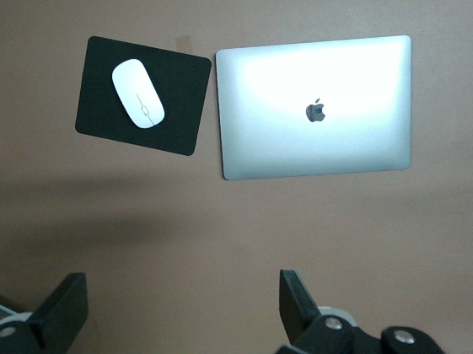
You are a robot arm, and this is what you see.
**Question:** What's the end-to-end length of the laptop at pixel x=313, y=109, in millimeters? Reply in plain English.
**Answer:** Tip to tip, the laptop at pixel x=313, y=109 measures about 303 mm.

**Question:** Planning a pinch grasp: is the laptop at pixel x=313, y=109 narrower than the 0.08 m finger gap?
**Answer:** No.

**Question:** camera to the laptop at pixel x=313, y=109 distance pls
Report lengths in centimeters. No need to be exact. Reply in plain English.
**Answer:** The distance between the lens and the laptop at pixel x=313, y=109 is 52 cm.

